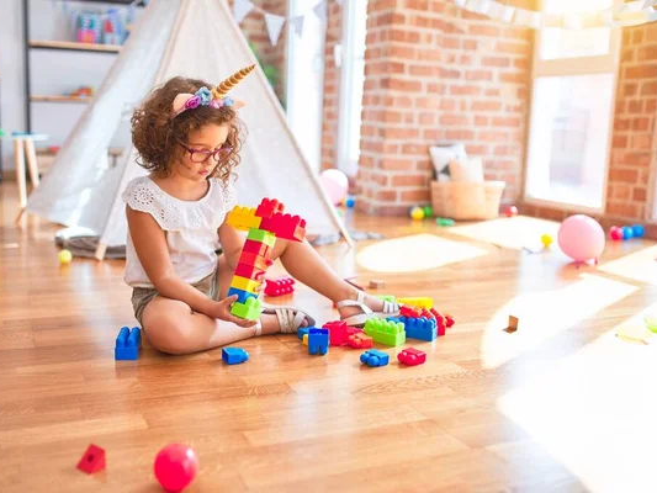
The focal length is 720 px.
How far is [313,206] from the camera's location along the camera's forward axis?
9.48ft

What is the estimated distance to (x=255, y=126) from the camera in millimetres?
2799

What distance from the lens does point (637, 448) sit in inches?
46.3

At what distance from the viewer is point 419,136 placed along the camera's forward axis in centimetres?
400

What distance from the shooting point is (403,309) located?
6.02 feet

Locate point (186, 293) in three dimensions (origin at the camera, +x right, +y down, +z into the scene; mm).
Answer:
(-304, 102, 1533)

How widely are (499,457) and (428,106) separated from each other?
3.08 m

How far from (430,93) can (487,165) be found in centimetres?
57

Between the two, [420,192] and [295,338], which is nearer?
[295,338]

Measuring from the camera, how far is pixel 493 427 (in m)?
1.24

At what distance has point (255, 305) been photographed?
1.45 meters

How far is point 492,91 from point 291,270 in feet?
8.94

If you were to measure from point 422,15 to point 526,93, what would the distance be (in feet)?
2.73

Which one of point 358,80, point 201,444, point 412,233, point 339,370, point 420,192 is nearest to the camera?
point 201,444

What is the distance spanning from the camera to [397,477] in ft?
3.43

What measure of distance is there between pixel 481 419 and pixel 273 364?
0.47 meters

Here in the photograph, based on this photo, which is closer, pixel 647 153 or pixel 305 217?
pixel 305 217

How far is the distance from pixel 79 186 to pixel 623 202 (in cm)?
254

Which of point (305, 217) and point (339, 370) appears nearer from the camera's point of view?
point (339, 370)

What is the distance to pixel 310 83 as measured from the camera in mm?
5486

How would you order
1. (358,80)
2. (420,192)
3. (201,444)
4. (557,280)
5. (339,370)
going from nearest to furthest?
1. (201,444)
2. (339,370)
3. (557,280)
4. (420,192)
5. (358,80)

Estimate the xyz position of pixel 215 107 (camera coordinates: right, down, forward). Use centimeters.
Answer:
(-24, -29, 152)

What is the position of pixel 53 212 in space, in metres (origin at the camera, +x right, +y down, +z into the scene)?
(-1.07, -0.13, 2.77)
